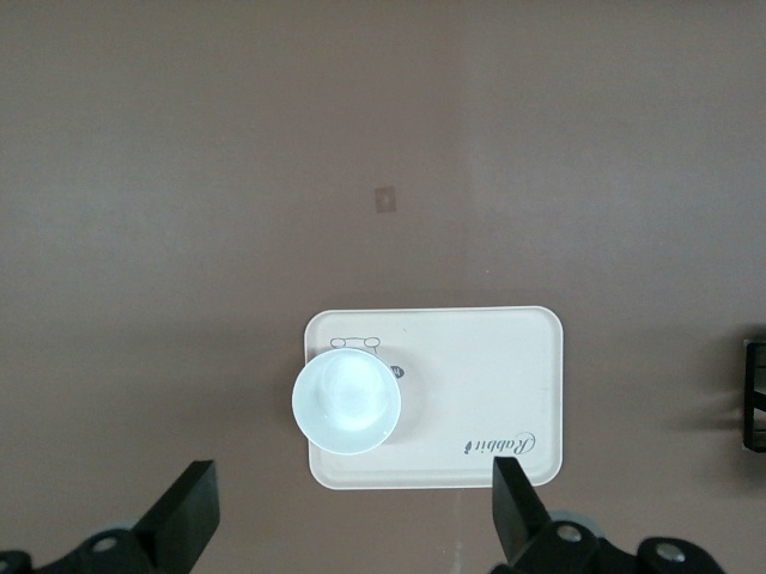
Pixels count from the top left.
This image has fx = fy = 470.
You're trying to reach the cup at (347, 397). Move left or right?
Pretty sure it's left.
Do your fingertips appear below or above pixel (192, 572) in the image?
The fingertips appear above pixel (192, 572) in the image.
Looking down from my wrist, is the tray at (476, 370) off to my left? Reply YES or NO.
NO
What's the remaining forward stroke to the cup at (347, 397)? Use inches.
14.9 inches in the pointing direction.
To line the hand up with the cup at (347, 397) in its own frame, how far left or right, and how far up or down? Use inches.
The in-plane displacement from the gripper axis to the cup at (347, 397) amounts to 1.4 inches to the left and 3.8 inches down.
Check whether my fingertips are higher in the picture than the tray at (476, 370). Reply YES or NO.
NO.
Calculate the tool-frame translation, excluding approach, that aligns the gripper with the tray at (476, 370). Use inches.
Move the gripper 4.7 inches to the right and 2.6 inches down.
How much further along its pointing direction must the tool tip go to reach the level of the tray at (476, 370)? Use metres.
The tray at (476, 370) is 0.390 metres ahead.
